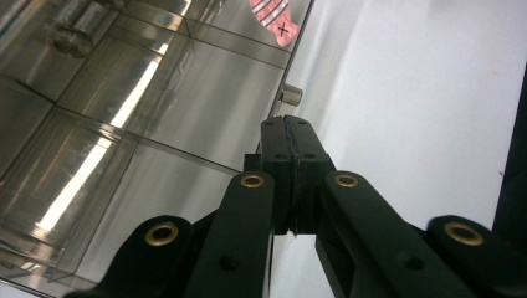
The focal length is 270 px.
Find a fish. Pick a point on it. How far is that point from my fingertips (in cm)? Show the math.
Where the fingertips would meet: pixel (287, 164), depth ≈ 11.2 cm
Fish: pixel (271, 11), depth ≈ 16.5 cm
Ahead = object depth − fingertip depth = 16.5 − 11.2 = 5.3 cm
Right of the fingertips ≈ -0.5 cm
Down from the fingertips ≈ -9.1 cm
Straight-line distance = √(ahead² + right² + down²) = √(5.3² + (-0.5)² + (-9.1)²) = 10.5 cm
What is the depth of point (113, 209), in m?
0.170
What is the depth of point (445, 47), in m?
0.195
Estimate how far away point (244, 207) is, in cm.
6.8
